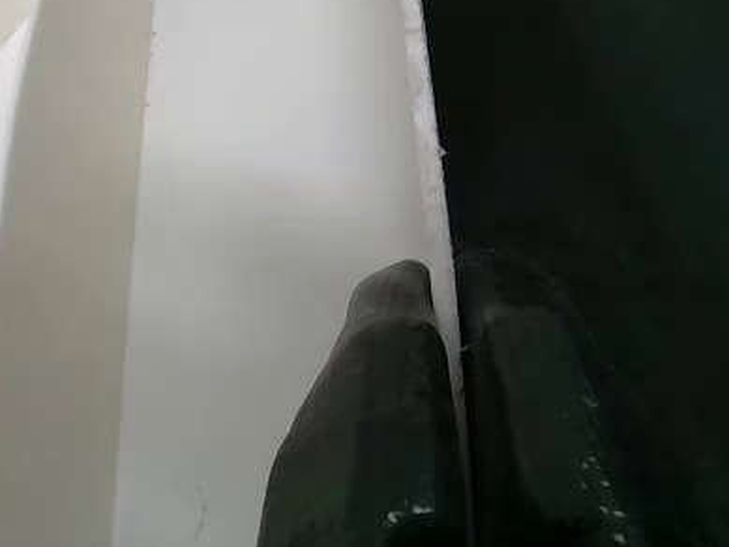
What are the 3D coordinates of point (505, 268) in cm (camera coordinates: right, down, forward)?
(1.5, -0.1, 8.0)

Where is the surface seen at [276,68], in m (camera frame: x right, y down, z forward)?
(-0.023, -0.054, 0.198)

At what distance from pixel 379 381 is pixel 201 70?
0.155 m

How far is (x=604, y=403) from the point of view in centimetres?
6.4

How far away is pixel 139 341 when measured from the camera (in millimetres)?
160

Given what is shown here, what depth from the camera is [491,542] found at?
6.4 centimetres

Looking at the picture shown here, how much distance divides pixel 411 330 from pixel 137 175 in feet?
0.411

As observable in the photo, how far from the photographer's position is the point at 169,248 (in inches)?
6.78

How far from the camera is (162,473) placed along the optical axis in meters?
0.144

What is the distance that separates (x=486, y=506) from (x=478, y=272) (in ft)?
0.082

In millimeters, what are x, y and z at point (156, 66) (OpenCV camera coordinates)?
(-54, -54, 196)

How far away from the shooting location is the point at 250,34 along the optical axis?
20.8 centimetres

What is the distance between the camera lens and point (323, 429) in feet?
0.213

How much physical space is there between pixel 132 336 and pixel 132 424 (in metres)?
0.020

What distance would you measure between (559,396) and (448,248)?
2.9 cm

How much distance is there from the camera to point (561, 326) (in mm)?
71

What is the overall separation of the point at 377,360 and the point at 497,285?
0.057ft

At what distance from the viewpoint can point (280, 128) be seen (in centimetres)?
18.2
